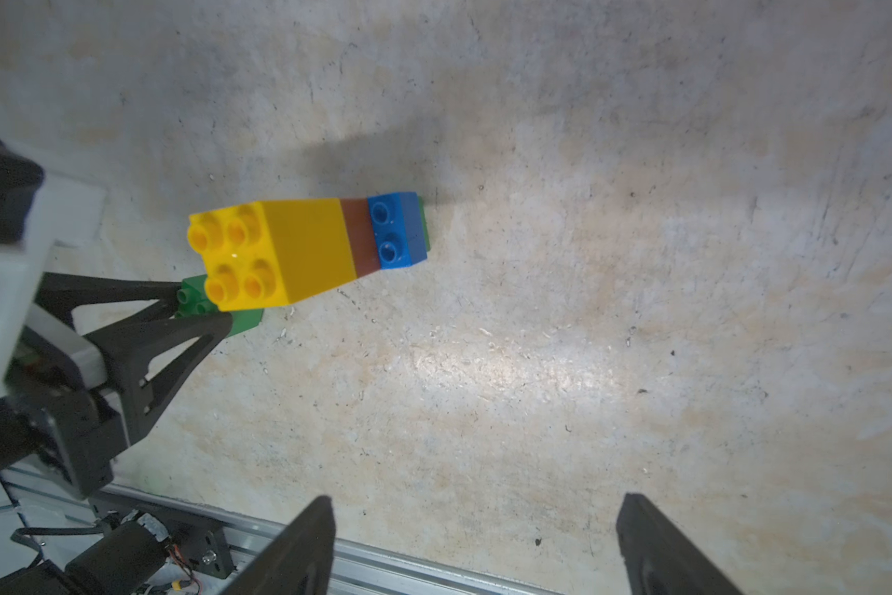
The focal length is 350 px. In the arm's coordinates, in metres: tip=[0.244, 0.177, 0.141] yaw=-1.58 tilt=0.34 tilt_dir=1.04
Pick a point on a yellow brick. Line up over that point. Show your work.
Yellow brick: pixel (272, 247)
Where the gripper would land: (547, 326)
Offset right in the picture ≈ -0.076 m
Offset up in the picture ≈ 0.058 m
Picture right, in the arm's axes = (cos(yaw), sin(yaw)) = (cos(-1.58), sin(-1.58)) = (-0.009, -1.000)
Picture up, in the arm's axes = (-sin(yaw), cos(yaw)) = (1.000, -0.009)
Move = offset right × picture right + offset up × picture up = -0.076 × (-0.009, -1.000) + 0.058 × (1.000, -0.009) = (0.059, 0.075) m
New position = tip + move = (0.244, 0.177) + (0.059, 0.075) = (0.303, 0.252) m
Distance to move = √(0.059² + 0.075²) = 0.095 m
Lined up before moving (within 0.02 m)? 0.095 ≥ 0.02, so no
